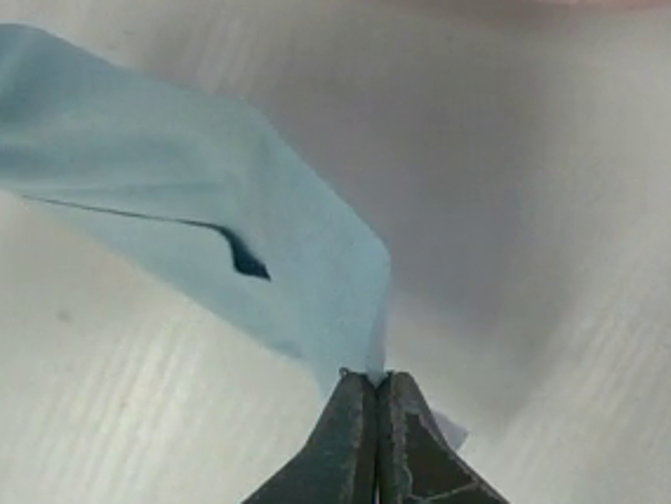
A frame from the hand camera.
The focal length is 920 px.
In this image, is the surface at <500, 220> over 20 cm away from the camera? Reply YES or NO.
YES
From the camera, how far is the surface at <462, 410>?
The surface at <462, 410> sits 25 cm from the camera.
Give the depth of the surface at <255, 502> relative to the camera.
The range from the camera to the surface at <255, 502> is 9 cm.
